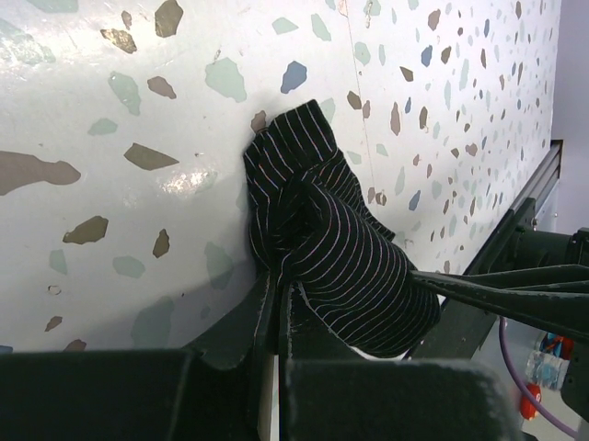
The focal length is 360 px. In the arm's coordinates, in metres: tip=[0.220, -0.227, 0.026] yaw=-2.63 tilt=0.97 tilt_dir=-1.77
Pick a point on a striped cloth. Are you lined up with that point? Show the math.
Striped cloth: pixel (316, 234)
Spot straight below the gripper: (250, 271)
Gap right in the picture ≈ 0.005 m
Gap up in the picture ≈ 0.021 m
Picture right, in the arm's axes = (cos(yaw), sin(yaw)) = (cos(-2.63), sin(-2.63)) = (-0.872, -0.490)
Picture up, in the arm's axes = (-sin(yaw), cos(yaw)) = (0.490, -0.872)
Move = gap right × picture right + gap up × picture up = 0.005 × (-0.872, -0.490) + 0.021 × (0.490, -0.872) = (0.006, -0.021) m
Target = tip + move = (0.220, -0.227) + (0.006, -0.021) = (0.226, -0.248) m
Distance to move = √(0.006² + (-0.021)²) = 0.022 m
Lined up (within 0.02 m)? 0.022 ≥ 0.02, so no
